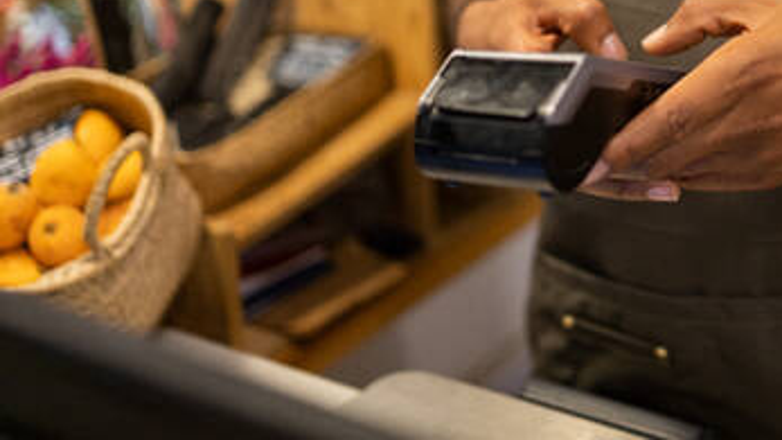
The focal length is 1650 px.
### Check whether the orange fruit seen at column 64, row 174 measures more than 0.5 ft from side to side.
no

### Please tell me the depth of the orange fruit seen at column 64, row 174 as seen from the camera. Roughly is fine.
5 ft

